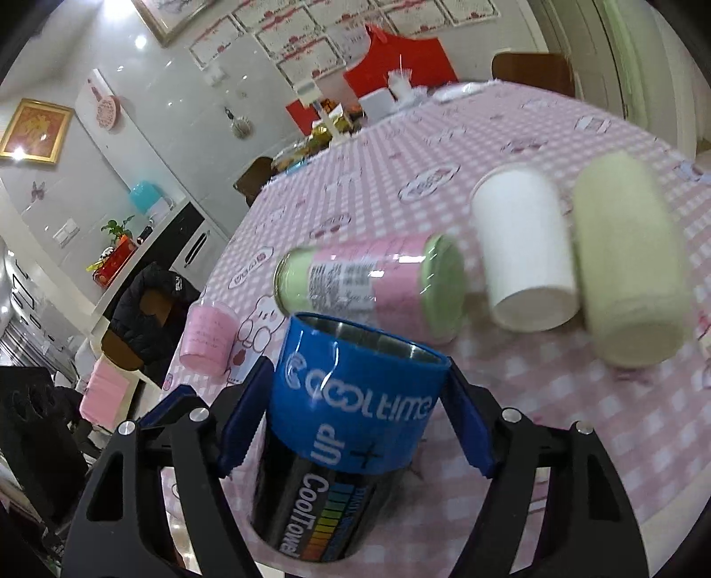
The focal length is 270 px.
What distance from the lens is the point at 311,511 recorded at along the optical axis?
0.078m

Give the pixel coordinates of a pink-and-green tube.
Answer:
[368,280]

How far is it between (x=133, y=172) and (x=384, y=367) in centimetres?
183.4

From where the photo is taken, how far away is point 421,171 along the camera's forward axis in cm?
35.4

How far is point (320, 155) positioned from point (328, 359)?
772 mm

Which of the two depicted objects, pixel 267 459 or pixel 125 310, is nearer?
pixel 267 459

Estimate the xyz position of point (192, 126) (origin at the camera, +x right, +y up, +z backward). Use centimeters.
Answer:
(-83.0, 84.4, -104.9)

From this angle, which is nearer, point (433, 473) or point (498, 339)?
point (433, 473)

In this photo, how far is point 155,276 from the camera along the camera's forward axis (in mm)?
840

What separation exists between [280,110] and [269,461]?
4.450 feet

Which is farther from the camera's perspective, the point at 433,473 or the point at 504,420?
the point at 433,473

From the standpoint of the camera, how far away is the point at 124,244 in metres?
0.934

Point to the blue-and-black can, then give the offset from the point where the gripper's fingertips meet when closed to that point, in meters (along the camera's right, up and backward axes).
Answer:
(342,444), offset (-0.005, -0.013, 0.051)

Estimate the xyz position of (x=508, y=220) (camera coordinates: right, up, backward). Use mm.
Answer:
(88, 40, -134)

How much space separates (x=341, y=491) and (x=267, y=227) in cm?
48.8

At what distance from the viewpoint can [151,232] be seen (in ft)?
3.451

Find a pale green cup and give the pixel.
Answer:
(626, 258)

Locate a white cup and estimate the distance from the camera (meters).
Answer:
[524,249], 0.121 meters

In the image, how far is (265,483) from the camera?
86 mm

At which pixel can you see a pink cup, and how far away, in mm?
(207, 338), 256 mm

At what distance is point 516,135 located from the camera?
0.302 metres

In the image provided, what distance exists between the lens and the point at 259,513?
0.083 m
